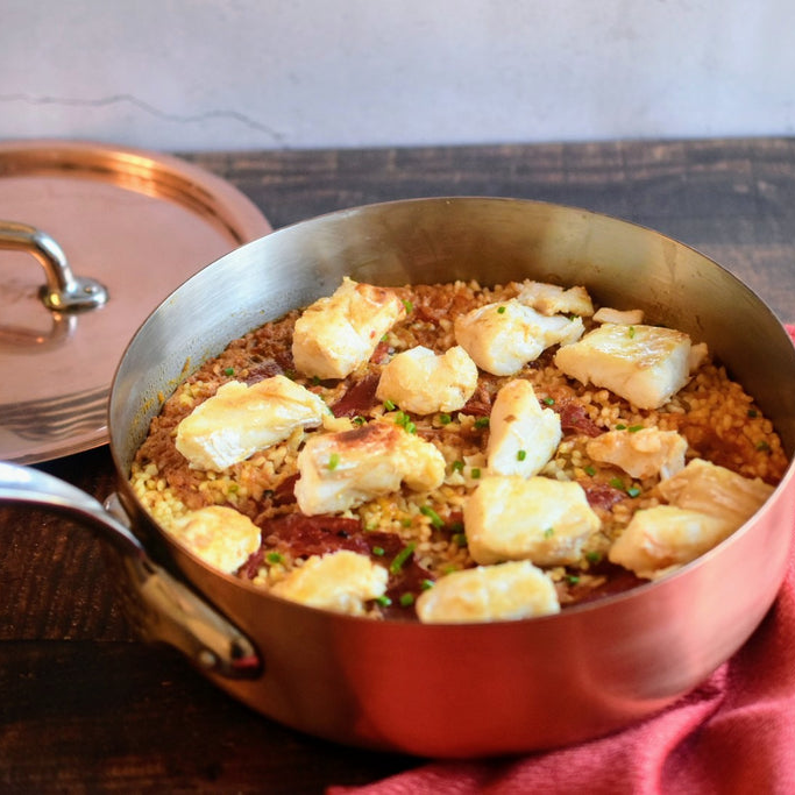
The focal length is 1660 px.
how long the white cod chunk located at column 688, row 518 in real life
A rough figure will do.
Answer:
Approx. 5 cm
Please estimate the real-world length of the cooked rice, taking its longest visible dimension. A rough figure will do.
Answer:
Approx. 22 cm
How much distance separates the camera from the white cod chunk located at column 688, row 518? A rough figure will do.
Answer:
Approx. 52 cm
